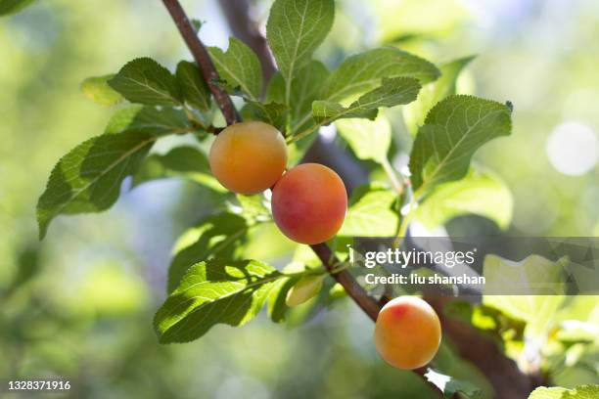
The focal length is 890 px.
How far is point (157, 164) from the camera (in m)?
0.38
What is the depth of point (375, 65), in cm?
32.5
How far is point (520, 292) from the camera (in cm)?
36.0
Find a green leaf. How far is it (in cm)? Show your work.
Position in the image: (214, 298)
Edge pixels: (155, 328), (275, 269)
Apparent size = √((275 − 155)² + (328 − 269)²) = 134 px
Physical size ≈ 4.6 cm
Depth = focal length × physical size / apparent size = 890 × 4.6 / 134 = 30.6 cm
